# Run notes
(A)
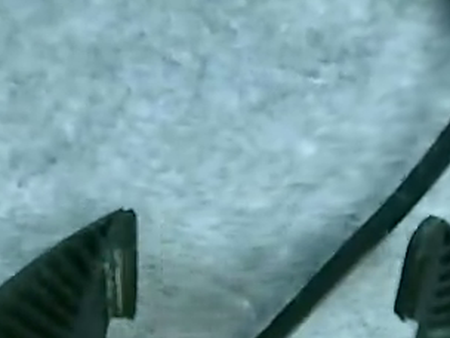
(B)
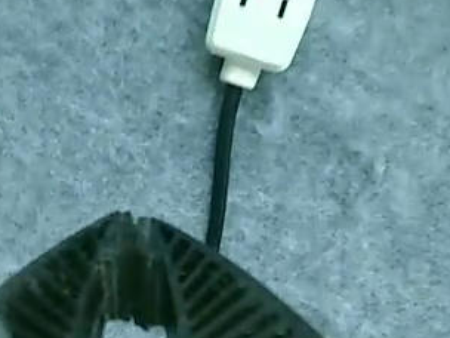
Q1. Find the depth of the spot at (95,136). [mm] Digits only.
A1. 220

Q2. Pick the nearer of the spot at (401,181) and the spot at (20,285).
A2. spot at (20,285)

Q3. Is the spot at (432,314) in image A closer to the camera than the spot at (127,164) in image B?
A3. Yes

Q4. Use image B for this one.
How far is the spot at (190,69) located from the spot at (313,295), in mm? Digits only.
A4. 84

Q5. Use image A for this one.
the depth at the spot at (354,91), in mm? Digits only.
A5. 115

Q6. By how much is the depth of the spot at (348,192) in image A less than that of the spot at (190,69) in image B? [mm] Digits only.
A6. 92

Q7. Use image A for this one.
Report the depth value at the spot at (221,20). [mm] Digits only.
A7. 107

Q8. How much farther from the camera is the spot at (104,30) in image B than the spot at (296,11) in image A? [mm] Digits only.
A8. 111

